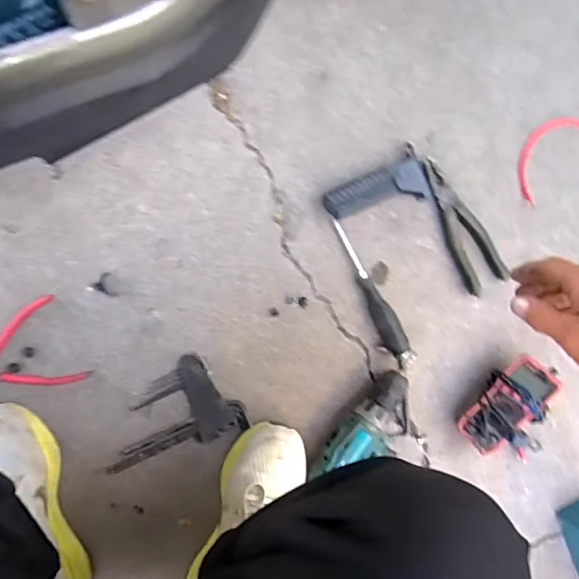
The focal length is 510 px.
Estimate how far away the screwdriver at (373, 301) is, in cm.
65.8
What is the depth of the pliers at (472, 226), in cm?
67.1
